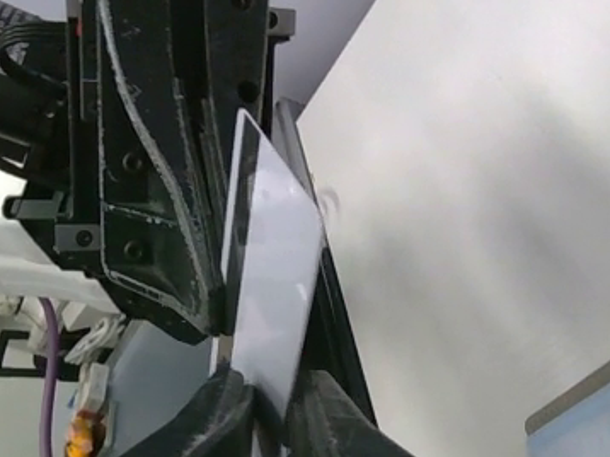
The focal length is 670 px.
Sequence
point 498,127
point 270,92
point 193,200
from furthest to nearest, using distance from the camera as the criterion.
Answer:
point 498,127
point 270,92
point 193,200

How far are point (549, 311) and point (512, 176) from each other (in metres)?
0.09

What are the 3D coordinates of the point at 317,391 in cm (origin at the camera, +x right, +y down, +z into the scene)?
(0.2, 2.9, 11.6)

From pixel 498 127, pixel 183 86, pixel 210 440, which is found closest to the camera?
pixel 210 440

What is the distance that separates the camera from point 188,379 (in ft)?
2.14

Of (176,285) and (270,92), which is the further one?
(270,92)

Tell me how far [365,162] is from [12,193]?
249 mm

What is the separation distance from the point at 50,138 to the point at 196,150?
0.13 m

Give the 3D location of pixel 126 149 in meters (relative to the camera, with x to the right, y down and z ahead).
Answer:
(-0.059, -0.026, 0.223)

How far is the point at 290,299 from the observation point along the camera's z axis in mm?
126

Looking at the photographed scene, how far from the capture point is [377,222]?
455mm

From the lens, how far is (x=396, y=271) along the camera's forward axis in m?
0.41

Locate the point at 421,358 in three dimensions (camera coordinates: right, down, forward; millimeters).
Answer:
(63, 71, 359)

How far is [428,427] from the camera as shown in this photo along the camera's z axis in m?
0.33

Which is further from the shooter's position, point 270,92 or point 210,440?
point 270,92

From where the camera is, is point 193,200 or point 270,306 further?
point 193,200

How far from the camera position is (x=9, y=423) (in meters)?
2.54

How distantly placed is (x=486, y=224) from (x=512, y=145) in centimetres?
4.5

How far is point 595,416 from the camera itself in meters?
0.25

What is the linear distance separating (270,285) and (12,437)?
2.74 metres

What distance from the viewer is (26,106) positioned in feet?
0.94

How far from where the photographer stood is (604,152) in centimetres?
30.9

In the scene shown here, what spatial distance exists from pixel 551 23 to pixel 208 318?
298mm
